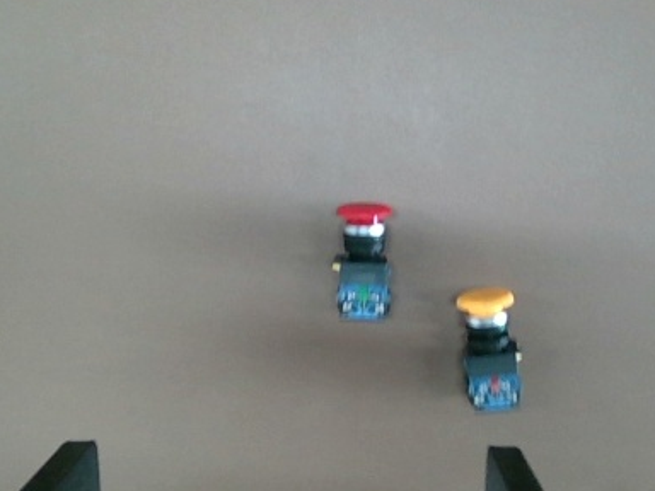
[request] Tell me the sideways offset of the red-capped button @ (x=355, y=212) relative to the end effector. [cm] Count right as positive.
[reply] 2.3
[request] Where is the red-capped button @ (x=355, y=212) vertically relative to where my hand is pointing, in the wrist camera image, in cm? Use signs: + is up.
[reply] 3.4
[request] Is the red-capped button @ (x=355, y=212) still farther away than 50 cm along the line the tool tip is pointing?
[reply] No
